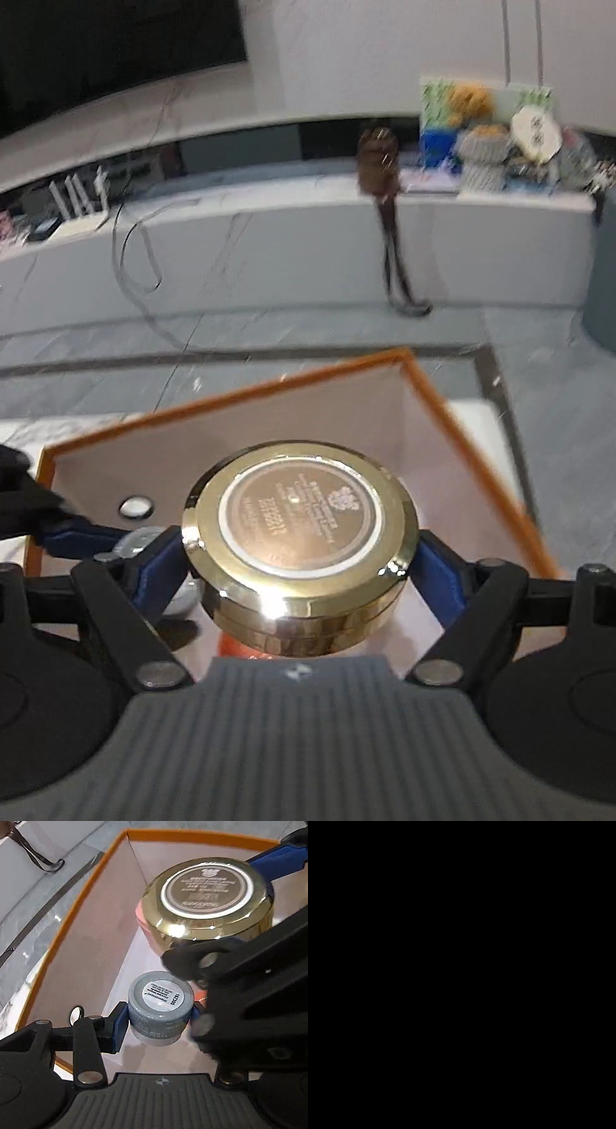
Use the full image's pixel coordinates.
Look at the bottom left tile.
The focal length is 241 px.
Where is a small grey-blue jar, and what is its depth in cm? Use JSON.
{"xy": [159, 1012], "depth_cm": 12.9}
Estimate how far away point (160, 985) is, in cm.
14.4
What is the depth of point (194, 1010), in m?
0.13
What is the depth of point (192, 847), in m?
0.21
